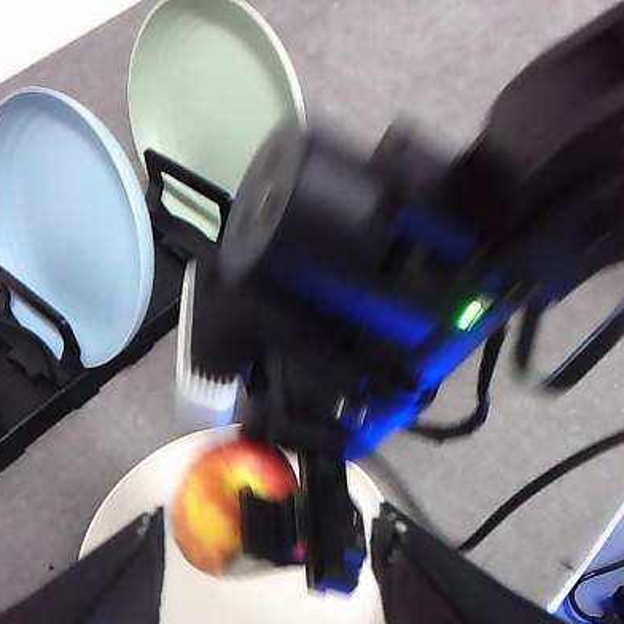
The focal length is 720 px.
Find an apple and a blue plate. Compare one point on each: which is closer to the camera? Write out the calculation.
Apple: pixel (206, 505), depth ≈ 27.4 cm
Blue plate: pixel (64, 222), depth ≈ 54.8 cm
Depths: 27.4 < 54.8
Closer to the camera: apple
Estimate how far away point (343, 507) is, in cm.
26.8
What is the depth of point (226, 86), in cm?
57.7
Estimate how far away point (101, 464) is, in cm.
52.6
